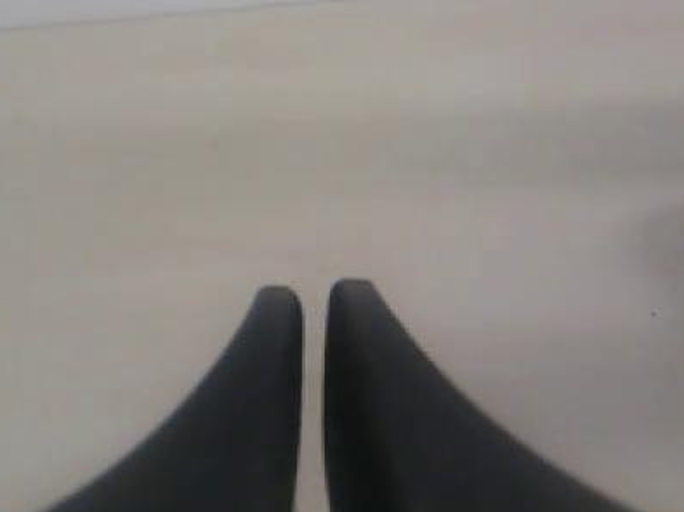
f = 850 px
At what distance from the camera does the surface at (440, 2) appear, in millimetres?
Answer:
about 643 mm
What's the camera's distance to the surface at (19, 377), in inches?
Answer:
about 14.7 in
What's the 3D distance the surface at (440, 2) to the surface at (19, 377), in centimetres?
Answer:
about 42.3 cm
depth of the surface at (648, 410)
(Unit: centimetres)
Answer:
about 33.3 cm
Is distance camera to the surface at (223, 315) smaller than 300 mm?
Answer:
no
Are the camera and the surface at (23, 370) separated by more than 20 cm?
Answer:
yes
